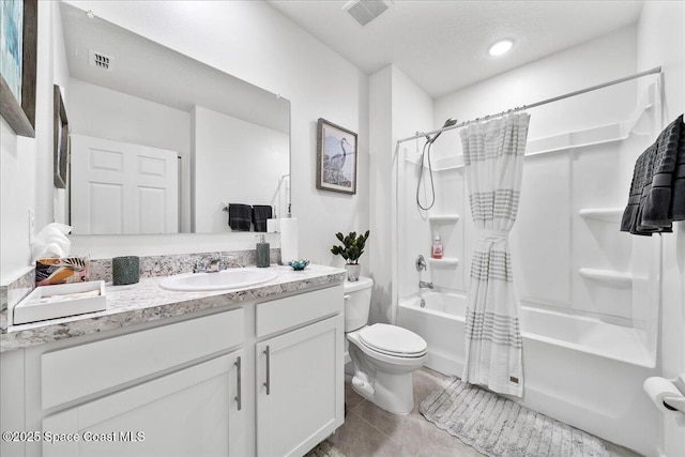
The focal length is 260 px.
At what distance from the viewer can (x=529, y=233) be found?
7.48 ft

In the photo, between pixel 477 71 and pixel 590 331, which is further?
pixel 477 71

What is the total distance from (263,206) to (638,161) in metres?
2.05

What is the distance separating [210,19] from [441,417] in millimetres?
2643

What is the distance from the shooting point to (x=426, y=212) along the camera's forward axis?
2703mm

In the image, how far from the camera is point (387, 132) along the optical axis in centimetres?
231

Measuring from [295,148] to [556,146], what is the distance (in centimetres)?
213

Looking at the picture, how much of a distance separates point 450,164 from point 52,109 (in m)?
2.83

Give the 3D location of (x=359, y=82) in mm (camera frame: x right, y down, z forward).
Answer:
(148, -1301, 2350)

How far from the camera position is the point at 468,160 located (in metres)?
1.96

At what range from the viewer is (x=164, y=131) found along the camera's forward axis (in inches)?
50.9

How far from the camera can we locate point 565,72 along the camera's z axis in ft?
7.02

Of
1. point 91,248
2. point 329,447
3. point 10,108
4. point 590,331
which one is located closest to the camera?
point 10,108

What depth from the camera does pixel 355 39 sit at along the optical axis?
2.02m

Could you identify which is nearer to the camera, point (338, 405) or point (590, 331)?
point (338, 405)

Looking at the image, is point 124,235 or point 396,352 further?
point 396,352

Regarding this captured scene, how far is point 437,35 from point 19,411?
2.74 meters

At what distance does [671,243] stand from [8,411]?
2.36 metres

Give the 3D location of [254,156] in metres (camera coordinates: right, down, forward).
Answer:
(-0.54, -0.44, 1.61)

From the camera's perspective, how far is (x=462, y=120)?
105 inches

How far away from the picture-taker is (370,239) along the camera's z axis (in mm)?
2395

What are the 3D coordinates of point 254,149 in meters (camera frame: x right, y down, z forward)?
(-0.54, -0.48, 1.61)

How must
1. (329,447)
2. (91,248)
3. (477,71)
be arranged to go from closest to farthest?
(91,248) → (329,447) → (477,71)
